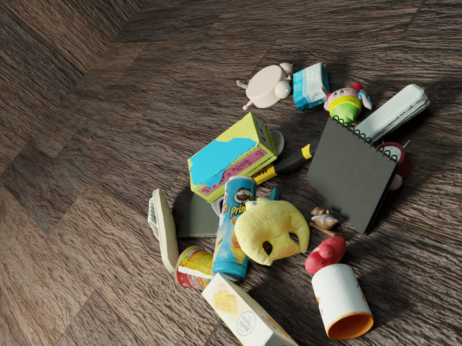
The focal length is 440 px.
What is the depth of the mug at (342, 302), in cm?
77.3
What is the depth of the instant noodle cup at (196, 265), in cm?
100.1
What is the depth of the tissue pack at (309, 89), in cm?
119.8
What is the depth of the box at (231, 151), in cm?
109.3
